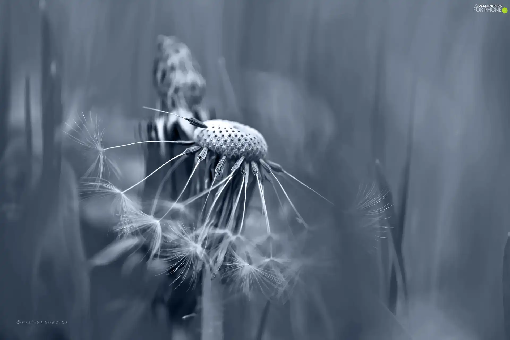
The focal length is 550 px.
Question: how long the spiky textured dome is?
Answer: 1.2cm

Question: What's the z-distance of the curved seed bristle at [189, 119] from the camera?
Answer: 8.8cm

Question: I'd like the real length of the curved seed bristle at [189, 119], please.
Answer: 1.1cm

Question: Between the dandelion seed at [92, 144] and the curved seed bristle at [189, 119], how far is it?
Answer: 1.7cm

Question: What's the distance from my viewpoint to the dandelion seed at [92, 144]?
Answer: 9.2cm

